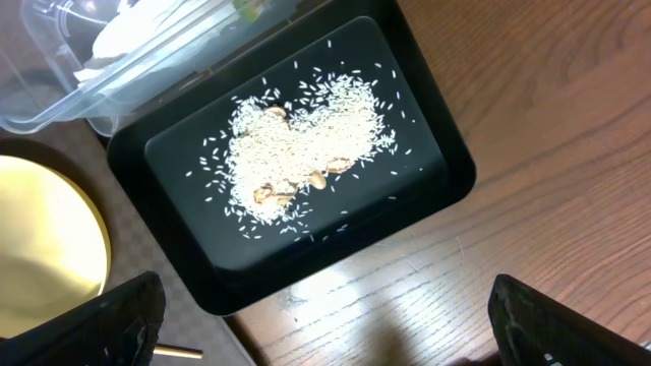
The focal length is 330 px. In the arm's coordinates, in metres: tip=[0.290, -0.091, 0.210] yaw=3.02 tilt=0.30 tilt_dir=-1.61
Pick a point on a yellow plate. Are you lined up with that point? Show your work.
Yellow plate: pixel (55, 248)
Where the gripper would land: (329, 188)
Gap right in the image ≈ -0.278 m
Gap up in the image ≈ -0.064 m
Image right, in the arm's axes = (cos(yaw), sin(yaw)) = (cos(3.02), sin(3.02)) = (-0.993, 0.121)
Image up, in the arm's axes = (-sin(yaw), cos(yaw)) = (-0.121, -0.993)
Move = gap right · image right + gap up · image up = -0.278 · (-0.993, 0.121) + (-0.064) · (-0.121, -0.993) = (0.284, 0.030) m
Target = tip + move = (0.290, -0.091) + (0.284, 0.030) = (0.574, -0.061) m
Length of the move = √(0.284² + 0.030²) = 0.286 m
Lined up (within 0.02 m)? 0.286 ≥ 0.02, so no
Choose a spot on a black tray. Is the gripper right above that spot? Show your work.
Black tray: pixel (234, 268)
Where the gripper would land: (329, 188)
Gap right in the image ≈ -0.095 m
Gap up in the image ≈ -0.084 m
Image right, in the arm's axes = (cos(yaw), sin(yaw)) = (cos(3.02), sin(3.02)) = (-0.993, 0.121)
Image up, in the arm's axes = (-sin(yaw), cos(yaw)) = (-0.121, -0.993)
Move = gap right · image right + gap up · image up = -0.095 · (-0.993, 0.121) + (-0.084) · (-0.121, -0.993) = (0.104, 0.072) m
Target = tip + move = (0.290, -0.091) + (0.104, 0.072) = (0.394, -0.019) m
Length of the move = √(0.104² + 0.072²) = 0.126 m
Lined up (within 0.02 m)? 0.126 ≥ 0.02, so no
